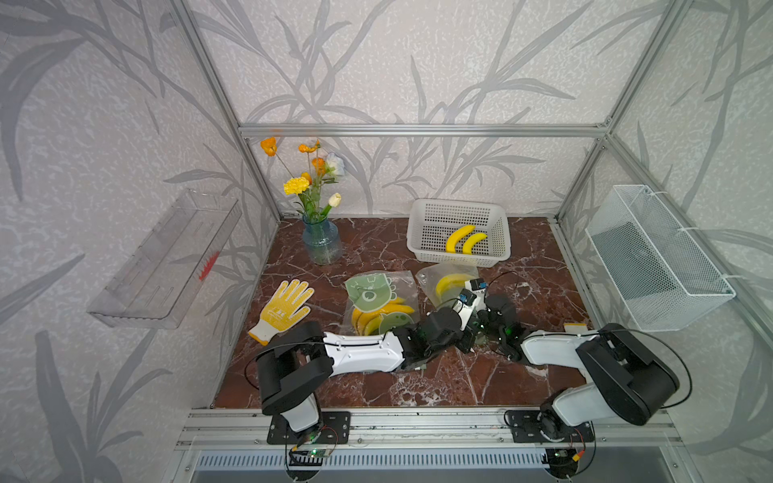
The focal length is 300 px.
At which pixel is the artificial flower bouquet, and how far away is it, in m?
(307, 187), 0.881 m
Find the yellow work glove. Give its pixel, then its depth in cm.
(286, 308), 95.8 cm
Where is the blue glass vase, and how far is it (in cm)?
(321, 241), 100.2 cm
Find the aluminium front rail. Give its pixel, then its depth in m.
(211, 428), 0.769 m
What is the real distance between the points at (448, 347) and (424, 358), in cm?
8.4
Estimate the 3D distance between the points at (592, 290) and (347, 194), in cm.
98.5
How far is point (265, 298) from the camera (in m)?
0.995
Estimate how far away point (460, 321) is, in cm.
62.5
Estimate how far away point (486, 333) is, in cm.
77.9
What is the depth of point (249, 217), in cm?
107.3
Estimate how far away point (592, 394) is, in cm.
52.6
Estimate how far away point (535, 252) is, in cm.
112.2
